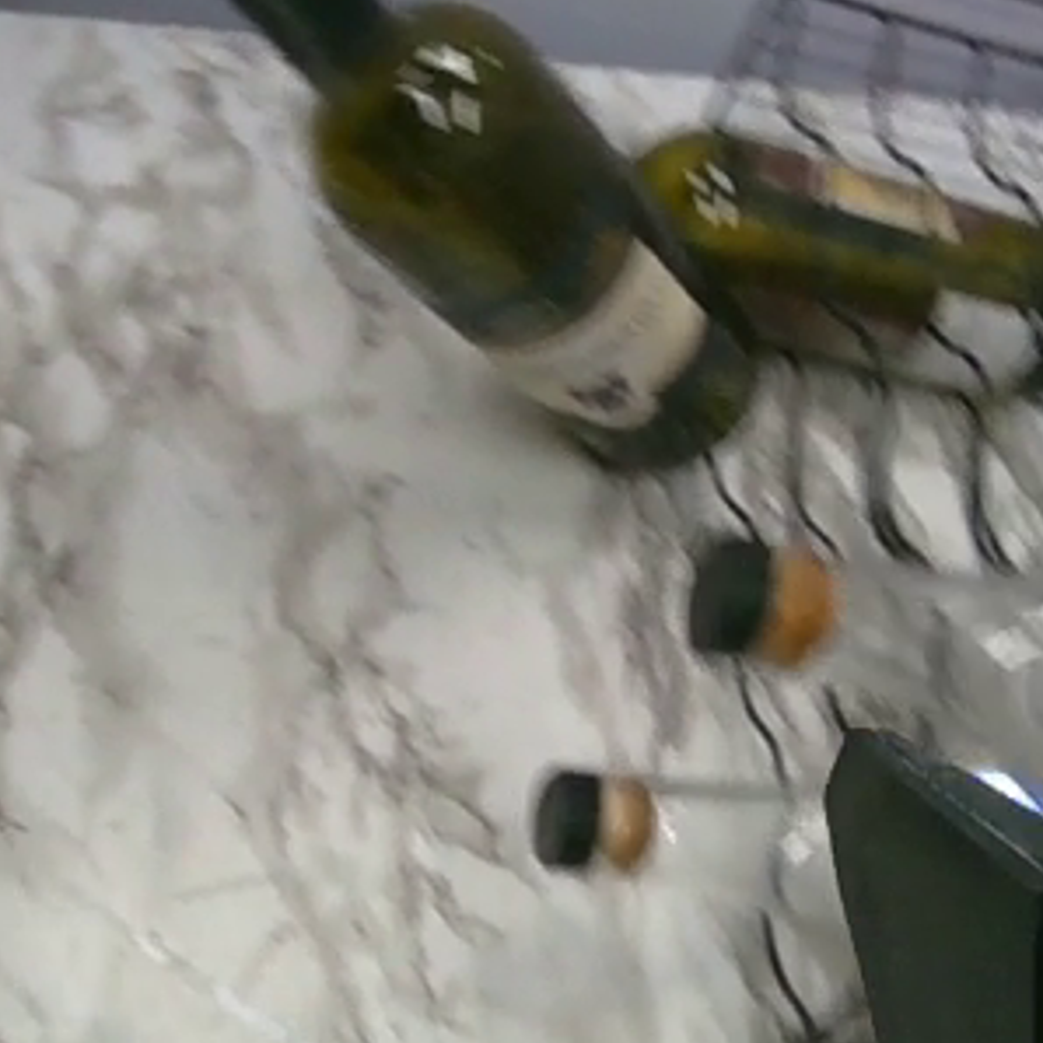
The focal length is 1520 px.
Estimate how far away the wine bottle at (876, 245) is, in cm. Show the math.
Real span ≈ 5.4 cm
Opposite edges: (854, 306), (902, 178)
Span in the image = √((902 - 854)² + (306 - 178)²) = 137 px
Depth = focal length · real span / span in the image = 1520 · 5.4 / 137 = 59.9 cm
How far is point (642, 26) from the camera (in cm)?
76.3
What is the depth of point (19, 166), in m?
0.580
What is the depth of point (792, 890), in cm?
49.1
